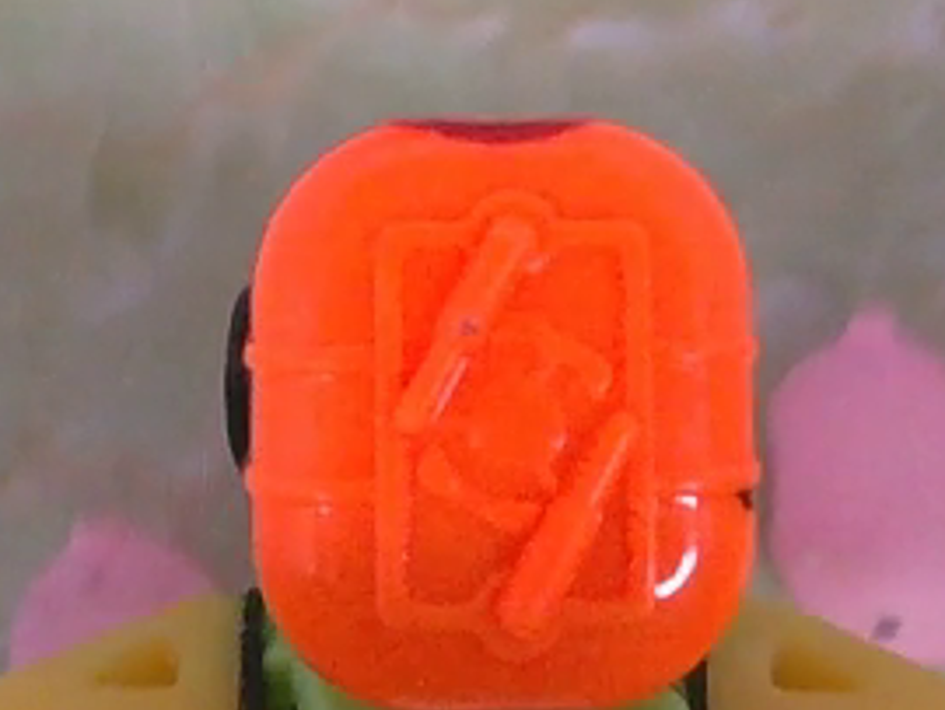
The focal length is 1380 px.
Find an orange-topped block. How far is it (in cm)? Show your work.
Position in the image: (502, 344)
Edges: (253, 417), (750, 417)
Size in pixels = 750 - 253 = 497 px
True size ≈ 2.4 cm
Depth = focal length × true size / size in pixels = 1380 × 2.4 / 497 = 6.7 cm
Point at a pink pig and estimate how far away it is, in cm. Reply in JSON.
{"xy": [890, 543], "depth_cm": 18.3}
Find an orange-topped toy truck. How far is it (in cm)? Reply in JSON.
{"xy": [502, 701], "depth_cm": 6.5}
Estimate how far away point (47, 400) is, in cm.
21.5
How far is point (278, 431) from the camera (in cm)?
6.6
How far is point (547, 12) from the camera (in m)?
0.23
